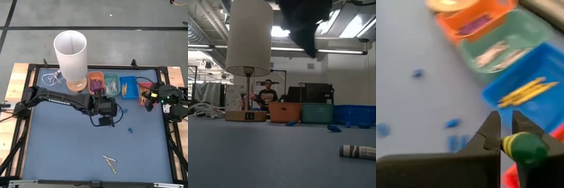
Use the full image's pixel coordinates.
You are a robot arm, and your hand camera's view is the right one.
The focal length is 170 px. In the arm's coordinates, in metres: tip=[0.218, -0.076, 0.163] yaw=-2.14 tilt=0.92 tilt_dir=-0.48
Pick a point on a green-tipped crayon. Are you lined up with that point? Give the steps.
Green-tipped crayon: at (524, 147)
Going straight down, the gripper lands at: (509, 165)
Offset right in the picture ≈ 0.007 m
Offset up in the picture ≈ -0.026 m, ignoring height (the point only appears above the landing spot because of the viewpoint)
Picture right, in the arm's axes = (cos(yaw), sin(yaw)) = (cos(-2.14), sin(-2.14)) = (-0.539, -0.842)
Picture up, in the arm's axes = (-sin(yaw), cos(yaw)) = (0.842, -0.539)
Move = offset right × picture right + offset up × picture up = 0.007 × (-0.539, -0.842) + (-0.026) × (0.842, -0.539) = (-0.026, 0.008) m
Goal = tip + move = (0.218, -0.076) + (-0.026, 0.008) = (0.192, -0.068) m
Distance to move = √((-0.026)² + 0.008²) = 0.027 m
Lined up (within 0.02 m)? 0.027 ≥ 0.02, so no
